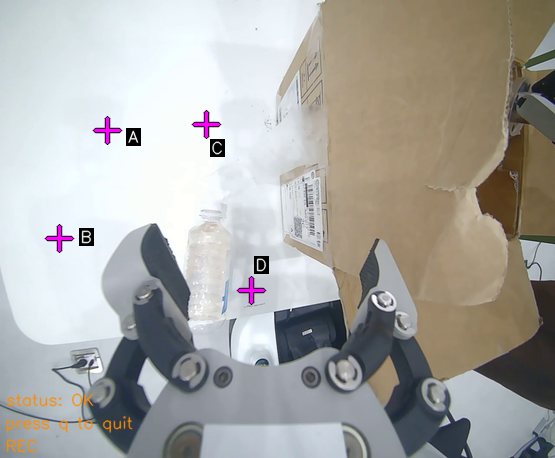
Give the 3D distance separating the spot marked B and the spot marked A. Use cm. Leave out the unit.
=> 19.6
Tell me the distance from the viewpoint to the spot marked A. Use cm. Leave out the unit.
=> 32.7
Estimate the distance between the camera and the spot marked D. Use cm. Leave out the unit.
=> 39.4
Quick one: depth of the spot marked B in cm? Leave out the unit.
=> 32.2
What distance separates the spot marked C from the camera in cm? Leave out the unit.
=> 35.9
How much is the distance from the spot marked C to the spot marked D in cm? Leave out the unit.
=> 31.1
